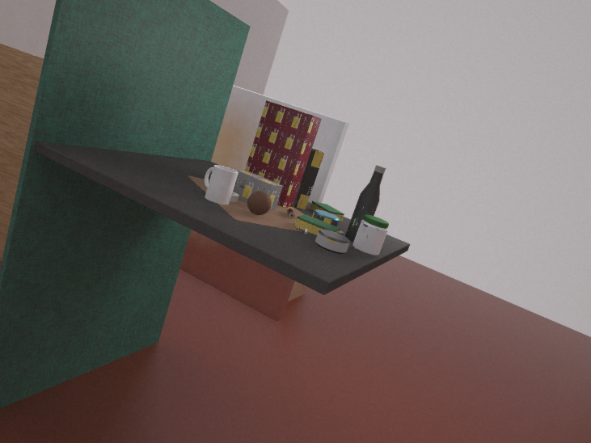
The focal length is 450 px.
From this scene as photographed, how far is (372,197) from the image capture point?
1.293 metres

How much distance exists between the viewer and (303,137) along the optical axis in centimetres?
142.9

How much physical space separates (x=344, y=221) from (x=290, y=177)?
0.269m

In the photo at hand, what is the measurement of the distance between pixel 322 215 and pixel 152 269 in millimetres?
882

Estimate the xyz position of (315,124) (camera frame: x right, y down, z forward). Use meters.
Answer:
(0.065, -0.309, 1.441)

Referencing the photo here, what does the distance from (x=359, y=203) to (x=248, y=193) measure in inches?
12.96

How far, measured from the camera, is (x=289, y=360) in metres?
2.359

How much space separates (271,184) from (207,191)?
18.7 cm

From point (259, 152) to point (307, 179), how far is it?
185 mm

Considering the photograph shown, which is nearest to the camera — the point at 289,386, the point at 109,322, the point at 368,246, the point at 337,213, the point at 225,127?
the point at 368,246

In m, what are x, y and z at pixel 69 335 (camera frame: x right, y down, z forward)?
(-0.803, 0.404, 1.635)

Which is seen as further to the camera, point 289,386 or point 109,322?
point 289,386

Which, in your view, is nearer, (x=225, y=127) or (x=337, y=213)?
(x=337, y=213)

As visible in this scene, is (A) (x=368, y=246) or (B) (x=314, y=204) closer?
(A) (x=368, y=246)

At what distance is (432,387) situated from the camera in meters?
2.582

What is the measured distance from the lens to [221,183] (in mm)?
1217

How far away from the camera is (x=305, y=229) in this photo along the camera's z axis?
124.6 centimetres

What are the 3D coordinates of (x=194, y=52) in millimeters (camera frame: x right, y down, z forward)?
(-363, -607, 1628)

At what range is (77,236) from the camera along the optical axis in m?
1.494

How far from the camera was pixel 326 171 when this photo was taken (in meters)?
2.565

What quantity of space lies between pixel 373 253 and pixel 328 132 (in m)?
1.453

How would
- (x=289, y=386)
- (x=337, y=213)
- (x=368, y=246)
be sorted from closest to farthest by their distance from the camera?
(x=368, y=246)
(x=337, y=213)
(x=289, y=386)

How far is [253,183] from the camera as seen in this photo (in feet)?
4.400
